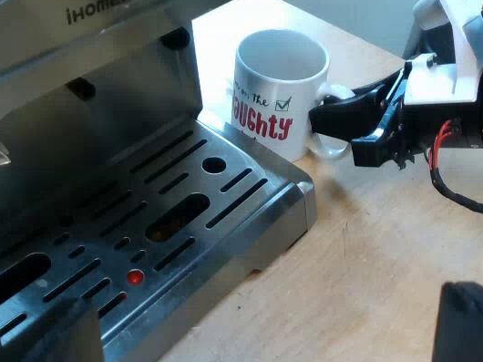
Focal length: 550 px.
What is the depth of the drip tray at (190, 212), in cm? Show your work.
True size ≈ 12.5 cm
Edge pixels: (88, 182), (203, 314)
Size in the image = √((203 - 88)² + (314 - 182)²) = 175 px
Distance from the camera = focal length · true size / size in the image = 550 · 12.5 / 175 = 39.3 cm
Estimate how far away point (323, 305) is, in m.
0.415
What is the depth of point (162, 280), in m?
0.350
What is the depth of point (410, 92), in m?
0.402
